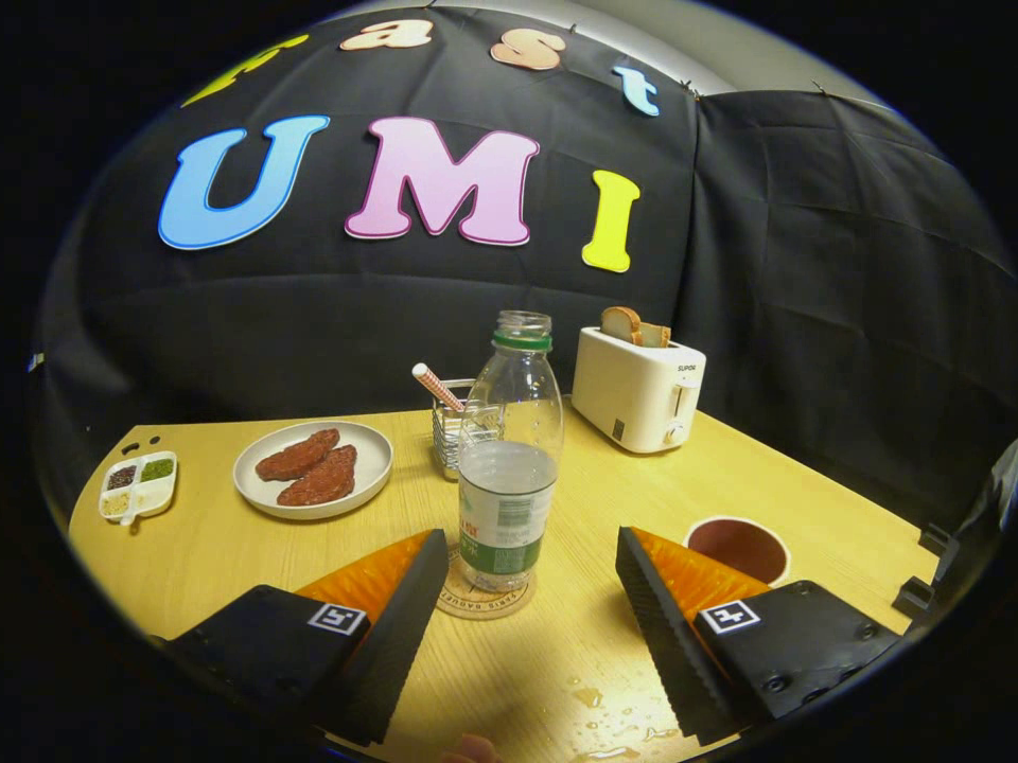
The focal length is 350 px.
- Is the white toaster's pixel column index in the image higher than the striped straw's?
- Yes
- Starting at the striped straw and applying the offset to the white toaster twice, on which side of the white toaster do you land, left or right?
- Right
